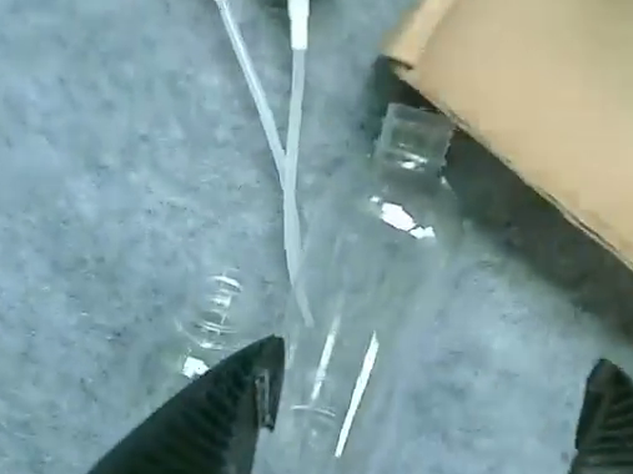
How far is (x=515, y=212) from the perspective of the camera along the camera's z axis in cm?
16.9

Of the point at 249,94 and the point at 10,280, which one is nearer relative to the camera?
the point at 249,94

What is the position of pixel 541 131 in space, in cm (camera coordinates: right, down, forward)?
(6.4, -3.0, 16.1)

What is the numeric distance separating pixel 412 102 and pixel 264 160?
0.153ft

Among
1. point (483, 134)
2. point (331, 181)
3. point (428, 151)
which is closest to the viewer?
point (483, 134)

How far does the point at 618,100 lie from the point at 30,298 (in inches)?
7.52

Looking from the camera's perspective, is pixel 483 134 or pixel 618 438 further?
pixel 483 134

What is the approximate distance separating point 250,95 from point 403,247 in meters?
0.065

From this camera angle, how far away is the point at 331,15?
156 mm

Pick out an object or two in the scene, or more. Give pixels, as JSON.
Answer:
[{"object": "uncapped clear plastic bottle", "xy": [356, 324]}]

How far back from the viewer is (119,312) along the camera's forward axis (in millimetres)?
188

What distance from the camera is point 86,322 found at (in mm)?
190

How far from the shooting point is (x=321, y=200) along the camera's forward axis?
172mm

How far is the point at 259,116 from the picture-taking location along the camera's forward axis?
16.6 cm

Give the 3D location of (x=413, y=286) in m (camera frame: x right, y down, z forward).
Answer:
(0.031, 0.016, 0.179)

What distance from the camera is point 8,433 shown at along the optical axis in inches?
8.12

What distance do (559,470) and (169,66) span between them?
186 millimetres

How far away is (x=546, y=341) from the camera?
181 millimetres
